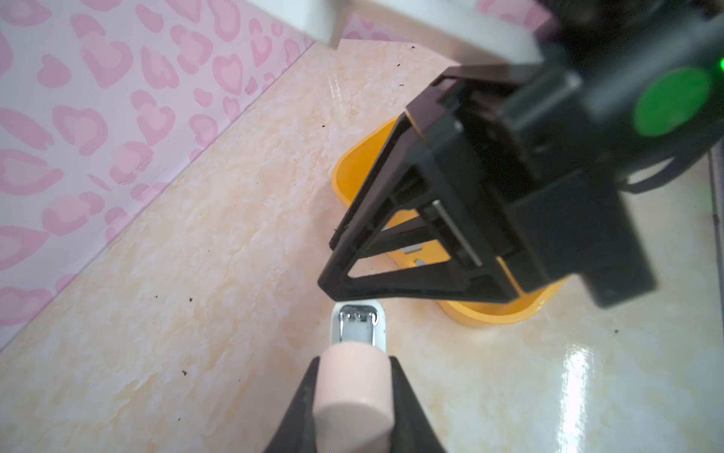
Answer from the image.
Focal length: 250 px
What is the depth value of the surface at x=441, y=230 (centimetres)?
9 centimetres
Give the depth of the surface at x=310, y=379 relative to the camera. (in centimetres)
8 centimetres
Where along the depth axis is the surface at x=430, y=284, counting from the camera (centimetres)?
10 centimetres
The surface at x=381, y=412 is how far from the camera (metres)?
0.06 metres
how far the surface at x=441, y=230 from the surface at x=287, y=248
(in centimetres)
28 centimetres
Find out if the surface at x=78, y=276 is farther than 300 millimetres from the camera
yes
